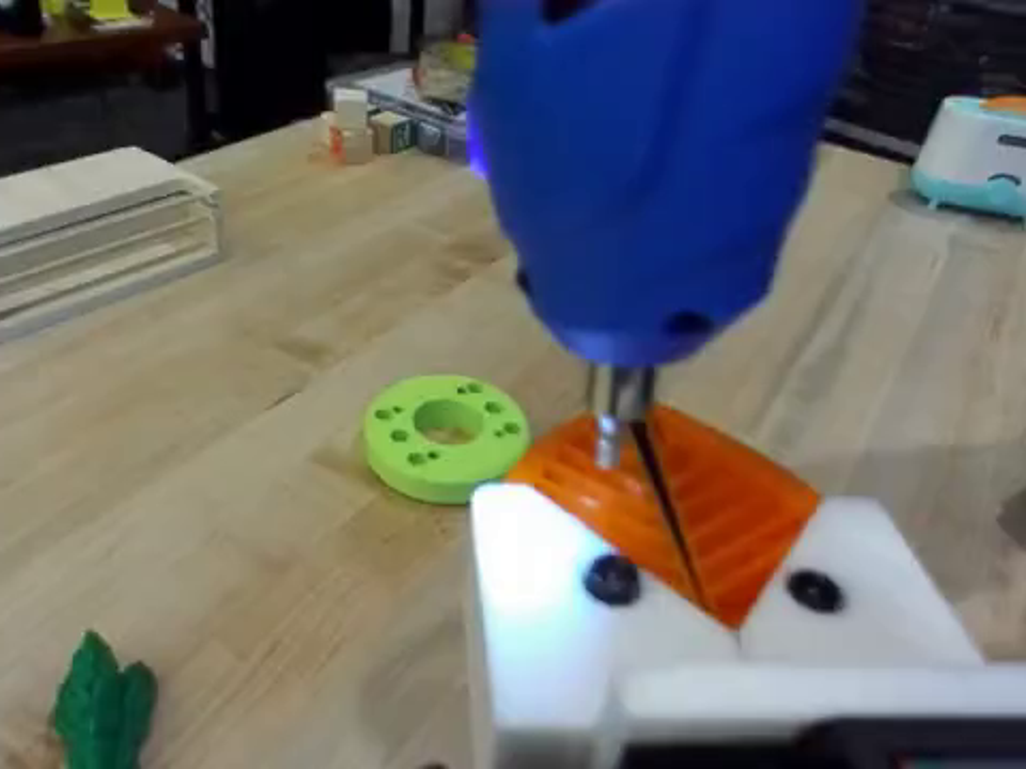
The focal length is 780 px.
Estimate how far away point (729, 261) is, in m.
0.093
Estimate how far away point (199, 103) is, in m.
2.392
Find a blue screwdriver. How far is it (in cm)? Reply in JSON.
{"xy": [653, 174], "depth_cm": 8.4}
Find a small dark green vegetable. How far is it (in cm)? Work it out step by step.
Position in the image: (103, 701)
Edge pixels: (55, 695), (152, 714)
Apparent span = √((152 - 55)² + (714 - 695)²) = 99 px
Real span ≈ 3.4 cm
Depth = focal length × real span / apparent span = 780 × 3.4 / 99 = 26.8 cm
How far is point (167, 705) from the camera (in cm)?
29.6
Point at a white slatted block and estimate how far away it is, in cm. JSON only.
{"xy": [54, 231], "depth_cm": 49.6}
